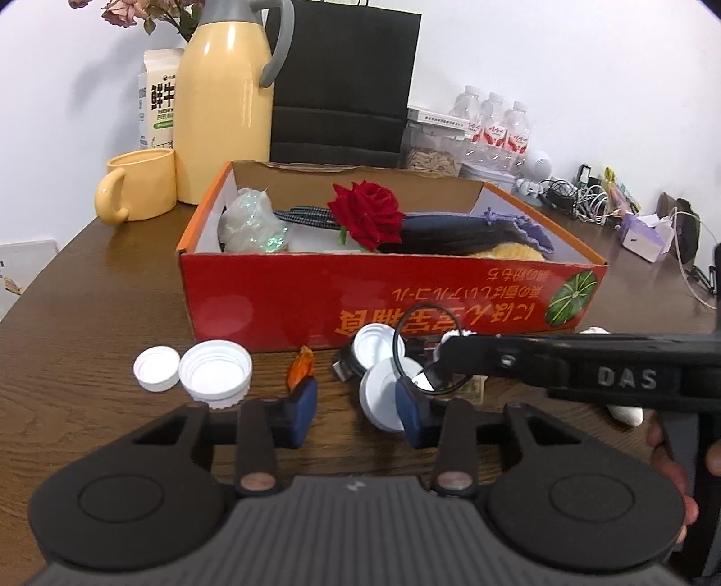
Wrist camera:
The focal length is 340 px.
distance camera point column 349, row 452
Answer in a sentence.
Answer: Measured from the camera, point column 349, row 452 is 0.157 m away.
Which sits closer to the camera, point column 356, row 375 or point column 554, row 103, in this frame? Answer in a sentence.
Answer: For point column 356, row 375 versus point column 554, row 103, closer to the camera is point column 356, row 375.
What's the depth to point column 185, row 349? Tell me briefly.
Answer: The depth at point column 185, row 349 is 0.197 m.
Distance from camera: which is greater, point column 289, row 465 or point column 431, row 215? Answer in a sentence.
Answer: As for point column 289, row 465 and point column 431, row 215, the farther away is point column 431, row 215.
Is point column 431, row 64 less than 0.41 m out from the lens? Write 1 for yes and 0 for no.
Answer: 0
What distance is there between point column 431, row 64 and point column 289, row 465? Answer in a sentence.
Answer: The vector from point column 431, row 64 to point column 289, row 465 has a length of 0.719 m.
